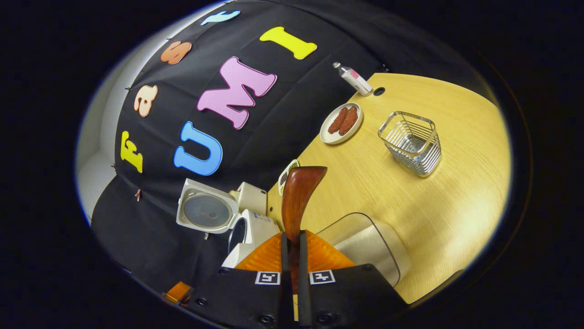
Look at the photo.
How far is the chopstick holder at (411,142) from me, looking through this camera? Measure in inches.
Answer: 8.6 inches
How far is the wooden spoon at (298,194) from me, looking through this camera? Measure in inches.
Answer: 4.1 inches
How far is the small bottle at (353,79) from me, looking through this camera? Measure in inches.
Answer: 15.5 inches
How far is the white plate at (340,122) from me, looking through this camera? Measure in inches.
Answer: 20.2 inches
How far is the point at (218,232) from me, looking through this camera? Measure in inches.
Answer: 20.6 inches
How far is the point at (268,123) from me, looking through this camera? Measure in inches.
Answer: 27.5 inches
